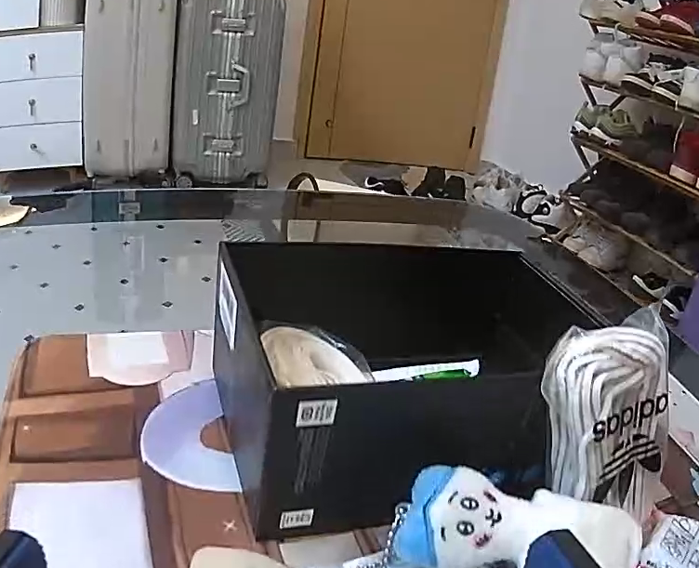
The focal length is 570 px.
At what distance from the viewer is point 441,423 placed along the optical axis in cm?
19.7

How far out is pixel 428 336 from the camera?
0.33 meters

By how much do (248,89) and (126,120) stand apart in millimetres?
412

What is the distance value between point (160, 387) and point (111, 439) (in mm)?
46

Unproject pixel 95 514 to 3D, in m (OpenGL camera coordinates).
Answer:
(-0.099, -0.088, -0.194)

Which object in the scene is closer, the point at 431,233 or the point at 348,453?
the point at 348,453

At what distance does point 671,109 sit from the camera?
4.605ft

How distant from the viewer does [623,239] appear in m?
1.81

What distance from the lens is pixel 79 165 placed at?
176.9 cm

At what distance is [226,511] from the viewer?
21.0 centimetres

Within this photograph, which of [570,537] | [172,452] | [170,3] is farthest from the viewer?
[170,3]

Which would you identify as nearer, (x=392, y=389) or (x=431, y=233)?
(x=392, y=389)

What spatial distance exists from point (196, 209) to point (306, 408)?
39.9 cm

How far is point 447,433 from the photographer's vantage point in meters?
0.20

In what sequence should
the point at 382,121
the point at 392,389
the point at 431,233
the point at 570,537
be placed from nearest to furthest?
the point at 570,537 → the point at 392,389 → the point at 431,233 → the point at 382,121

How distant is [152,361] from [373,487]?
5.90 inches

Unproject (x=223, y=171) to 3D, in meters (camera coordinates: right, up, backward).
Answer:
(-0.422, 0.392, -1.902)

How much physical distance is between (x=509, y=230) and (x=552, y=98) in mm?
1892

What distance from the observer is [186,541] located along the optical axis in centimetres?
19.3

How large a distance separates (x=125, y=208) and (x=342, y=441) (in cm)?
41.1

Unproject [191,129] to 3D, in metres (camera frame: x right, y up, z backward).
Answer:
(-0.511, 0.527, -1.816)

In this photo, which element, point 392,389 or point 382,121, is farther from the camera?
point 382,121

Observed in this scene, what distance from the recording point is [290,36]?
2.23 meters
